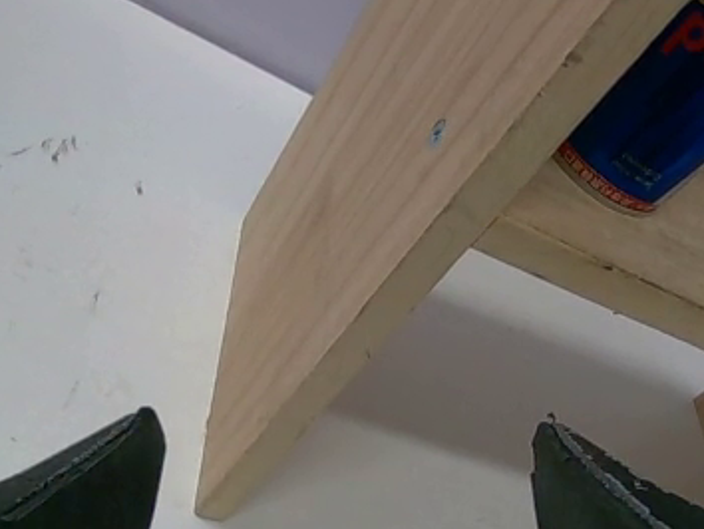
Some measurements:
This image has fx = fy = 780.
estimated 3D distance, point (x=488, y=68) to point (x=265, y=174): 31.4cm
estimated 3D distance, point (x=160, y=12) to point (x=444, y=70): 38.6cm
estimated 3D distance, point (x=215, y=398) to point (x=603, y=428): 28.4cm
